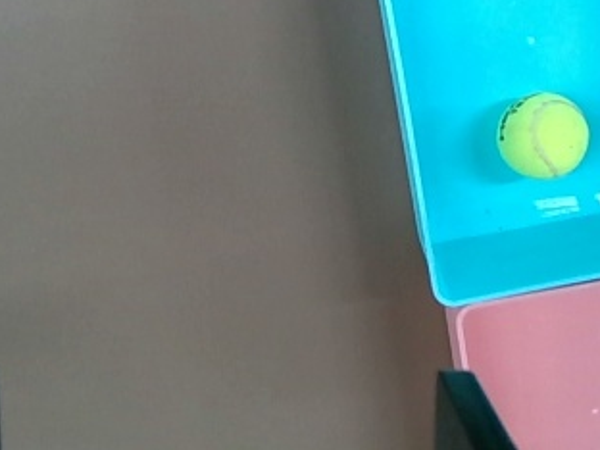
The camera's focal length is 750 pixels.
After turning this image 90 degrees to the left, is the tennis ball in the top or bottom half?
top

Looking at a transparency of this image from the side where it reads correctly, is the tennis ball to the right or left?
right

